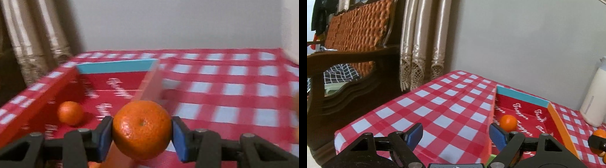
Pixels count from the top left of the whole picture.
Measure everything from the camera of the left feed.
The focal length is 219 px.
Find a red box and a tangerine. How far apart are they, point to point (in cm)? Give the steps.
Red box: pixel (31, 105), depth ≈ 28.9 cm
Tangerine: pixel (143, 130), depth ≈ 11.8 cm
Offset across the image ≈ 16.5 cm
Depth offset = 28.9 − 11.8 = 17.1 cm
Total distance = √(offset across the image² + depth offset²) = √(16.5² + 17.1²) = 23.8 cm
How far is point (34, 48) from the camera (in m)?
0.658
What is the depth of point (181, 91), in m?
0.345
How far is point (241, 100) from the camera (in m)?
0.285
